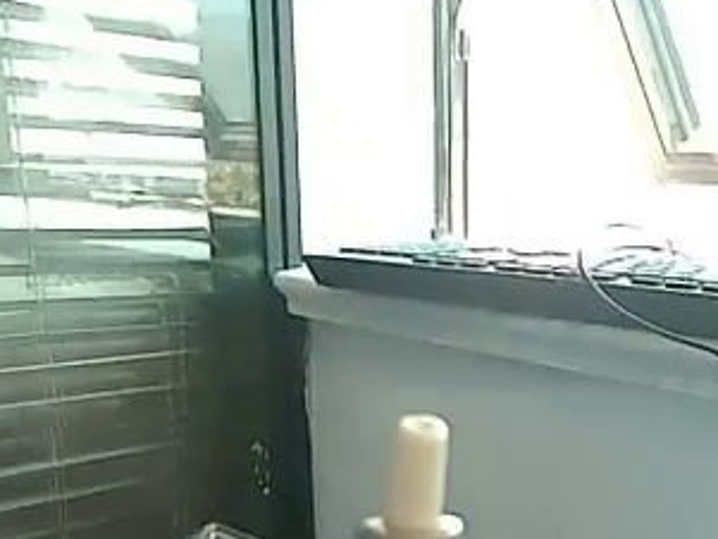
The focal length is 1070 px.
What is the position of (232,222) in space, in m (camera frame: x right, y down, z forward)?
(-0.098, -0.035, 0.865)

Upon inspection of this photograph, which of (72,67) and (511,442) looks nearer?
(511,442)

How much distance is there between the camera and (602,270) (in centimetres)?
59.0

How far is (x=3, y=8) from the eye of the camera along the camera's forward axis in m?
0.760

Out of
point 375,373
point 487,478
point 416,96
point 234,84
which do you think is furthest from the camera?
point 416,96

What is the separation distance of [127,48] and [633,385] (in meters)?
0.444

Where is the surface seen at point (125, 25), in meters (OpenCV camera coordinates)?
(-0.164, -0.171, 0.811)

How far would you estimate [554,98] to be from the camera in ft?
3.470

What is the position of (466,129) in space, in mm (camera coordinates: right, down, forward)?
(96, -124, 973)

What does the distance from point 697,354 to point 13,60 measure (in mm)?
497

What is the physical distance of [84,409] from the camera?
31.68 inches

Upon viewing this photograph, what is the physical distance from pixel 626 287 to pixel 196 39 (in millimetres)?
428

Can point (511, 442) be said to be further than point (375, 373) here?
No

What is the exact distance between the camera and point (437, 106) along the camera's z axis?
961mm

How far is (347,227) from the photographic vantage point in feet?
2.989

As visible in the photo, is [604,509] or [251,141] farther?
[251,141]

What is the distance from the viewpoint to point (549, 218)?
41.46 inches

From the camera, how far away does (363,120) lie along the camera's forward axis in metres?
0.920

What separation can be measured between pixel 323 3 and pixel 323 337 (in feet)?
0.878

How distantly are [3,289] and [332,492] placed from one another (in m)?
0.279

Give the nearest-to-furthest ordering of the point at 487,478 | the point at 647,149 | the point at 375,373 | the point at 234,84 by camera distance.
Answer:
the point at 487,478 < the point at 375,373 < the point at 234,84 < the point at 647,149

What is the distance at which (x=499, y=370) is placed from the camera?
681 millimetres

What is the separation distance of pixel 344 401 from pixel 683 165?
485 mm
